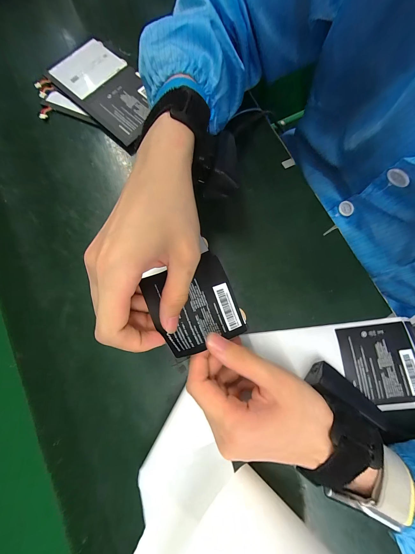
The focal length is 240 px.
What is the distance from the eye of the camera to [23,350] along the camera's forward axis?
10.00 inches

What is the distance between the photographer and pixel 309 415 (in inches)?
6.89

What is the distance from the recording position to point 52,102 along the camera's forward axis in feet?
1.069

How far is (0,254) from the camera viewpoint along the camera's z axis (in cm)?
27.8

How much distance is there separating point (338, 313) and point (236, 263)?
12.6 centimetres

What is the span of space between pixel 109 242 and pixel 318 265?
23.3 centimetres

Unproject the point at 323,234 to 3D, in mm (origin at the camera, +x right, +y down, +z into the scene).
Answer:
(138, -51, 290)

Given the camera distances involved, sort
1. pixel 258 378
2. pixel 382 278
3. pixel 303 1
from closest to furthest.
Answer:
pixel 258 378 < pixel 303 1 < pixel 382 278

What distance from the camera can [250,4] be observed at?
226 mm

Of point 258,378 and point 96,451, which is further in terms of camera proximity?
point 96,451

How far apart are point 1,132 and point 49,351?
0.301 meters

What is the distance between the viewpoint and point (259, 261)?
0.285 meters

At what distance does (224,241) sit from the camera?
0.949 feet

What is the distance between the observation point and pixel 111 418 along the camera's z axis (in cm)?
24.6

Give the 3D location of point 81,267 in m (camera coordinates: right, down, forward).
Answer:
(-0.148, -0.011, 0.283)

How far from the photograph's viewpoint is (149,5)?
48.0 cm

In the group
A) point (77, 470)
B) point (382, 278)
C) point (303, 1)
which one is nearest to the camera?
point (303, 1)

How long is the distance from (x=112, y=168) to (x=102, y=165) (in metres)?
0.015

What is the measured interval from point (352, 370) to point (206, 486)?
18.1cm

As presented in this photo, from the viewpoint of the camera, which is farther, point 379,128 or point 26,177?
point 26,177

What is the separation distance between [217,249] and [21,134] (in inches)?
12.12

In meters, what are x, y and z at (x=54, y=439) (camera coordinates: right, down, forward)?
(-0.151, 0.161, 0.239)
